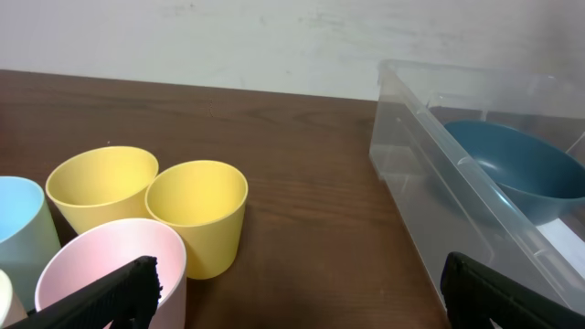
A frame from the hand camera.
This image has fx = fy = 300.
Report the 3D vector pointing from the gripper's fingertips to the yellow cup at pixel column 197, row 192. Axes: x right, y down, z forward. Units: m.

(-0.089, -0.009, 0.179)

